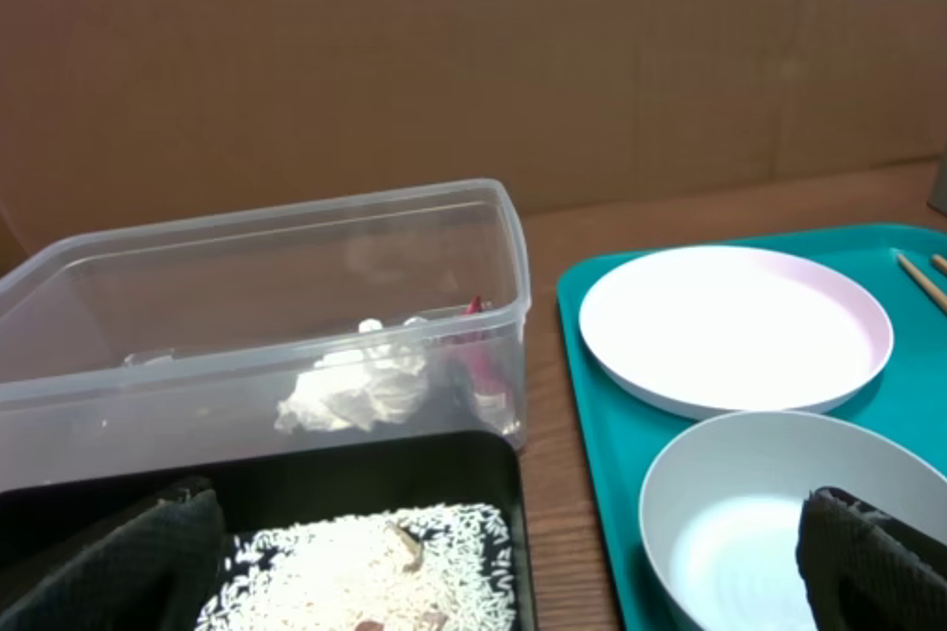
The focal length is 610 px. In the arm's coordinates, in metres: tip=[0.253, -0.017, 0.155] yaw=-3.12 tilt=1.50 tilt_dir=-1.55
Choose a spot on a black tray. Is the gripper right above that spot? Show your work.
Black tray: at (369, 479)
Going straight down, the gripper lands: below the image
Gap right in the image ≈ -0.081 m
Gap up in the image ≈ 0.142 m
Image right, in the arm's axes = (cos(yaw), sin(yaw)) = (cos(-3.12), sin(-3.12)) = (-1.000, -0.022)
Image up, in the arm's axes = (-sin(yaw), cos(yaw)) = (0.022, -1.000)
Move = gap right × image right + gap up × image up = -0.081 × (-1.000, -0.022) + 0.142 × (0.022, -1.000) = (0.084, -0.140) m
Target = tip + move = (0.253, -0.017) + (0.084, -0.140) = (0.337, -0.157) m
Length of the move = √(0.084² + (-0.140)²) = 0.163 m
Lined up (within 0.02 m)? 0.163 ≥ 0.02, so no
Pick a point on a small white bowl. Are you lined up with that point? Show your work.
Small white bowl: at (737, 471)
Going straight down, the gripper lands: below the image
Gap right in the image ≈ 0.090 m
Gap up in the image ≈ 0.130 m
Image right, in the arm's axes = (cos(yaw), sin(yaw)) = (cos(-3.12), sin(-3.12)) = (-1.000, -0.022)
Image up, in the arm's axes = (-sin(yaw), cos(yaw)) = (0.022, -1.000)
Move = gap right × image right + gap up × image up = 0.090 × (-1.000, -0.022) + 0.130 × (0.022, -1.000) = (-0.087, -0.132) m
Target = tip + move = (0.253, -0.017) + (-0.087, -0.132) = (0.166, -0.149) m
Length of the move = √((-0.087)² + (-0.132)²) = 0.158 m
Lined up (within 0.02 m)? 0.158 ≥ 0.02, so no
